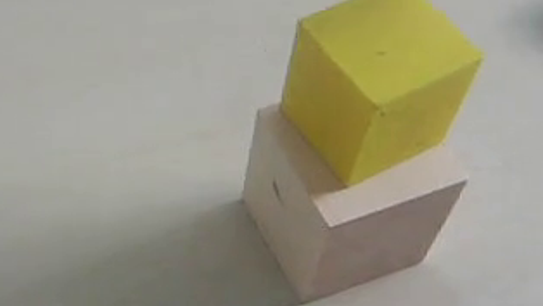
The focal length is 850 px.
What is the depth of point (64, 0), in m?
0.596
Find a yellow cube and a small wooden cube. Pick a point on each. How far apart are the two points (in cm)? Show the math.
Yellow cube: at (381, 73), depth ≈ 37.5 cm
Small wooden cube: at (334, 237), depth ≈ 41.7 cm
Gap across the image ≈ 7.1 cm
Depth gap = 41.7 − 37.5 = 4.2 cm
Distance = √(gap across the image² + depth gap²) = √(7.1² + 4.2²) = 8.2 cm
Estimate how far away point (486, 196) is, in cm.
51.2
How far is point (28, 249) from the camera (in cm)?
48.7
